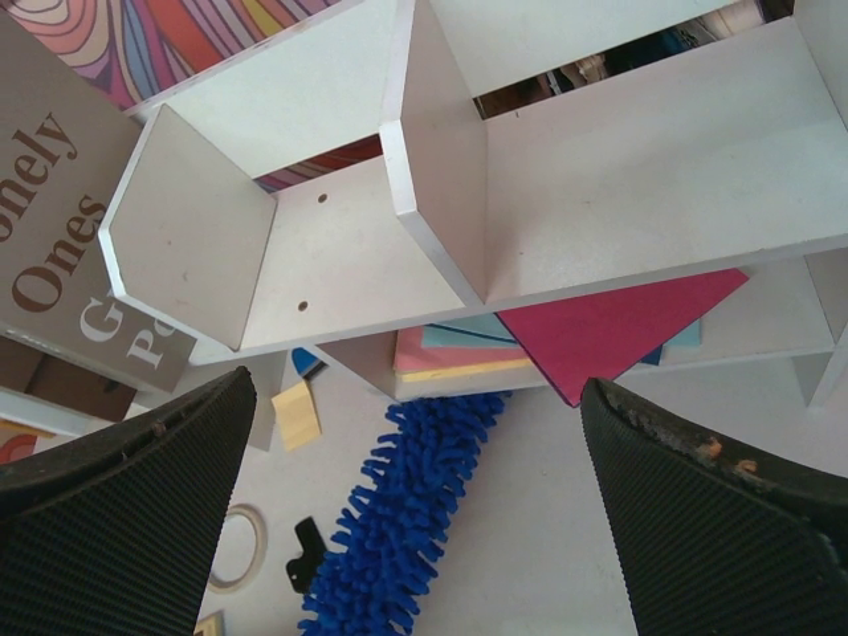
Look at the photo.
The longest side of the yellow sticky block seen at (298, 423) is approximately 0.07 m.
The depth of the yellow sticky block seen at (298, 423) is 0.64 m.
